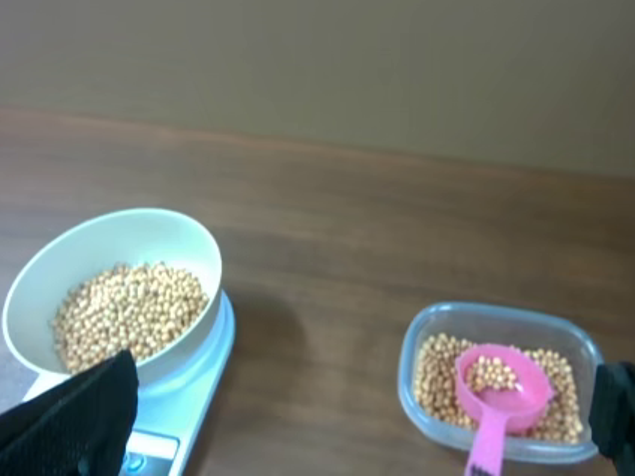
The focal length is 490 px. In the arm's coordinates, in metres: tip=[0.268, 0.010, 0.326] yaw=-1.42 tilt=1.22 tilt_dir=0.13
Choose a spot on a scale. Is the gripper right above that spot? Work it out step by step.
Scale: at (175, 395)
Where the gripper would land: below the image
Gap right in the image ≈ -0.155 m
Gap up in the image ≈ 0.136 m
Image right, in the arm's axes = (cos(yaw), sin(yaw)) = (cos(-1.42), sin(-1.42)) = (0.150, -0.989)
Image up, in the arm's axes = (-sin(yaw), cos(yaw)) = (0.989, 0.150)
Move = gap right × image right + gap up × image up = -0.155 × (0.150, -0.989) + 0.136 × (0.989, 0.150) = (0.111, 0.174) m
New position = tip + move = (0.268, 0.010) + (0.111, 0.174) = (0.379, 0.184) m
Length of the move = √(0.111² + 0.174²) = 0.206 m
Lined up (within 0.02 m)? 0.206 ≥ 0.02, so no
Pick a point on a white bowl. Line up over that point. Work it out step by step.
White bowl: at (140, 235)
Where the gripper would land: below the image
Gap right in the image ≈ -0.213 m
Gap up in the image ≈ 0.266 m
Image right, in the arm's axes = (cos(yaw), sin(yaw)) = (cos(-1.42), sin(-1.42)) = (0.150, -0.989)
Image up, in the arm's axes = (-sin(yaw), cos(yaw)) = (0.989, 0.150)
Move = gap right × image right + gap up × image up = -0.213 × (0.150, -0.989) + 0.266 × (0.989, 0.150) = (0.231, 0.251) m
New position = tip + move = (0.268, 0.010) + (0.231, 0.251) = (0.499, 0.261) m
Length of the move = √(0.231² + 0.251²) = 0.341 m
Already lined up (within 0.02 m)? 0.341 ≥ 0.02, so no
